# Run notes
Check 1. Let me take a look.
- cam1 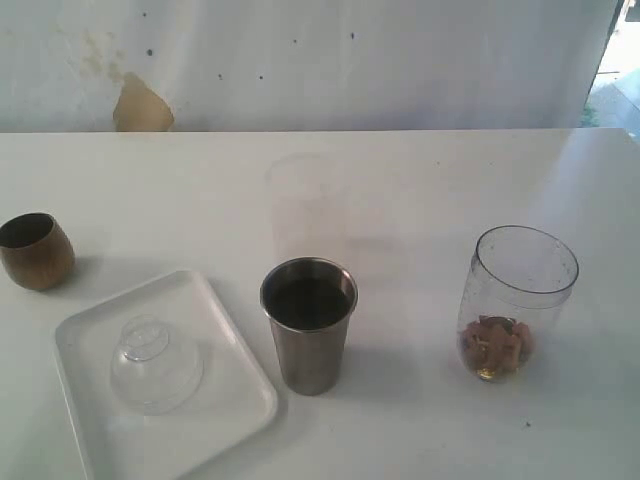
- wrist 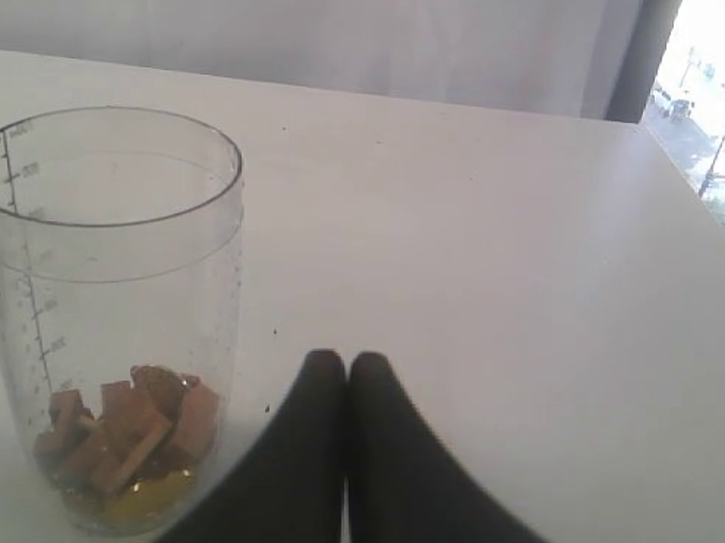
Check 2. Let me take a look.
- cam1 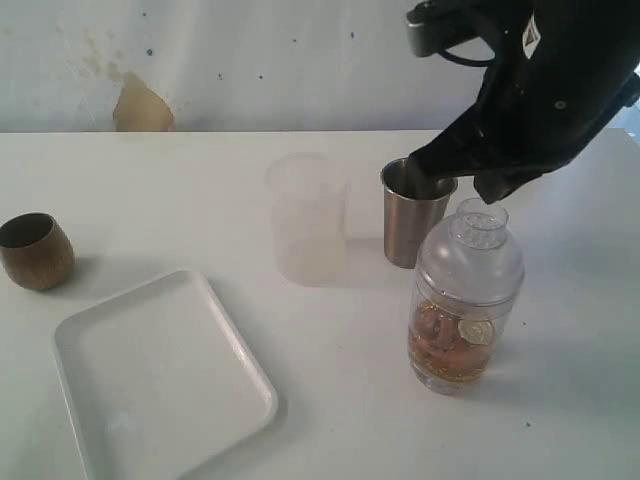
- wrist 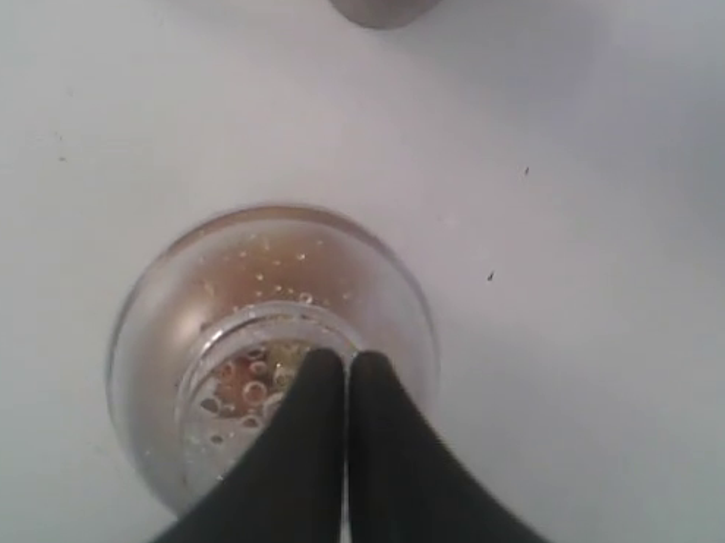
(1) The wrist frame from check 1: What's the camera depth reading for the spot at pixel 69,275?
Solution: 0.196 m
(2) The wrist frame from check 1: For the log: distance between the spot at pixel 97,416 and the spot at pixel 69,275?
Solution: 0.060 m
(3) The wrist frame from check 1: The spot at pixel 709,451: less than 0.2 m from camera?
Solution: Nope
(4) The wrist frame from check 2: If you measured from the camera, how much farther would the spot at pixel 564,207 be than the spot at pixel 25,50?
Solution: 0.050 m
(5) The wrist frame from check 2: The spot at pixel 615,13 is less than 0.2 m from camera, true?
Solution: Nope
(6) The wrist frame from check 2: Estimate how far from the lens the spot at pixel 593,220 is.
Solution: 0.374 m
